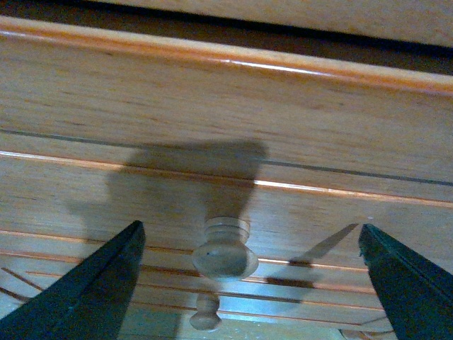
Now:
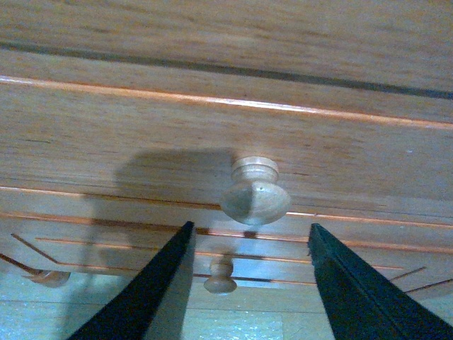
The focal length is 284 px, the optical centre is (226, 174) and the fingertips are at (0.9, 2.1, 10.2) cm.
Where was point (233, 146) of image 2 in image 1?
[205, 208]
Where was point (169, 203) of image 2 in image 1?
[154, 249]
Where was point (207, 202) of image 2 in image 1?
[188, 249]
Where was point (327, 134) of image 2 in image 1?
[290, 202]
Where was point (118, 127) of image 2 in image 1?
[98, 191]
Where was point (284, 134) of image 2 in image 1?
[250, 202]
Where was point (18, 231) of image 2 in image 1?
[10, 266]
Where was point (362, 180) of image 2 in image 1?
[330, 238]
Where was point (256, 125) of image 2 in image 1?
[224, 194]
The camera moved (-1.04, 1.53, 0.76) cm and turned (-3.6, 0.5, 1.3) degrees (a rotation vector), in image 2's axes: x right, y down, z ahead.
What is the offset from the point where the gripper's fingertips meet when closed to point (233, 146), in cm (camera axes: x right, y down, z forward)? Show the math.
Same point in image 1: (205, 208)
Lens distortion: small
Corrected for the turn = (205, 208) rotated by (3.6, -0.5, -1.3) degrees = (203, 191)
Disparity in y = 191 - 146 = 45 px
Pixels from centre = 191 - 174 = 17 px
Depth = (focal length · move down - pixels from centre · move ahead) / disparity = (284 · 1.53 - 17 · 0.76) / 45 = (434.52 - 12.92) / 45 = 421.6 / 45 = 9.4 cm
Right of the camera = (x - centre x) · depth / focal length = (233 - 226) · 9.4 / 284 = 0.2 cm
Down from the camera = (y - centre y) · depth / focal length = (146 - 174) · 9.4 / 284 = -0.9 cm
From the fingertips = (right, down, depth) - fingertips = (0.2, -0.9, 9.4) - (0.9, 2.1, 10.2) = (-0.7, -3.0, -0.8) cm
Between the fingers? no
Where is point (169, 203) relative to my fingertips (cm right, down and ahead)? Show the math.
Same point in image 1: (154, 249)
Lens distortion: small
Corrected for the turn = (154, 249) rotated by (3.6, -0.5, -1.3) degrees = (154, 232)
Disparity in y = 232 - 203 = 29 px
Pixels from centre = 232 - 174 = 58 px
Depth = (focal length · move down - pixels from centre · move ahead) / disparity = (284 · 1.53 - 58 · 0.76) / 29 = (434.52 - 44.08) / 29 = 390.44 / 29 = 13.5 cm
Right of the camera = (x - centre x) · depth / focal length = (169 - 226) · 13.5 / 284 = -2.7 cm
Down from the camera = (y - centre y) · depth / focal length = (203 - 174) · 13.5 / 284 = 1.4 cm
From the fingertips = (right, down, depth) - fingertips = (-2.7, 1.4, 13.5) - (0.9, 2.1, 10.2) = (-3.6, -0.7, 3.3) cm
Between the fingers? no
